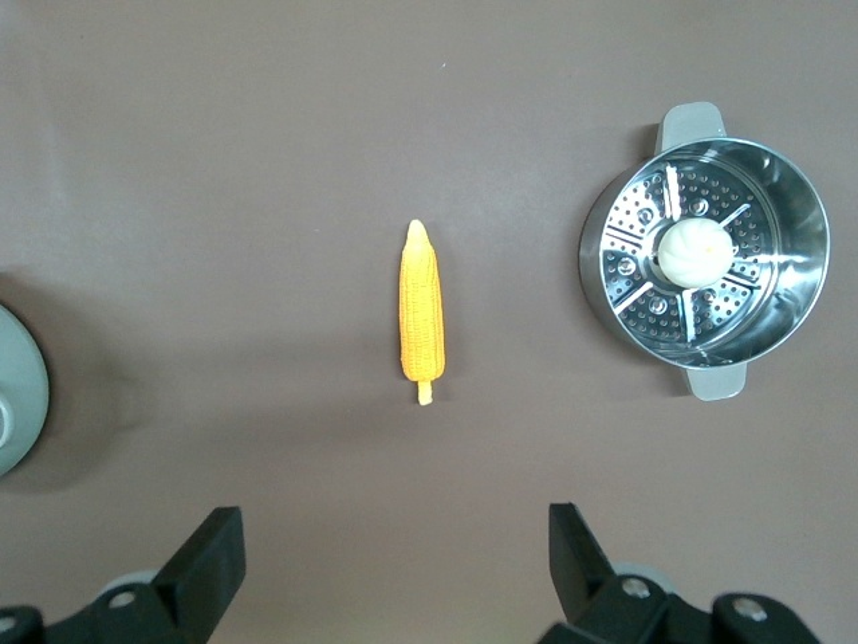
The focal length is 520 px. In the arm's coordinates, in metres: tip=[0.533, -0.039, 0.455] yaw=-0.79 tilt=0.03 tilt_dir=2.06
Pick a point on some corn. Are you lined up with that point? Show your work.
Corn: at (421, 318)
Spot straight below the gripper: (428, 337)
Error right in the image ≈ -0.007 m
Error up in the image ≈ 0.021 m
Image right, in the arm's axes = (cos(yaw), sin(yaw)) = (cos(-0.79), sin(-0.79)) = (0.704, -0.710)
Image up, in the arm's axes = (-sin(yaw), cos(yaw)) = (0.710, 0.704)
Move = error right * image right + error up * image up = -0.007 * (0.704, -0.710) + 0.021 * (0.710, 0.704) = (0.010, 0.020) m
New position = tip + move = (0.533, -0.039) + (0.010, 0.020) = (0.543, -0.019) m
Length of the move = sqrt(0.010^2 + 0.020^2) = 0.022 m
Lined up (within 0.02 m)? 0.022 >= 0.02, so no
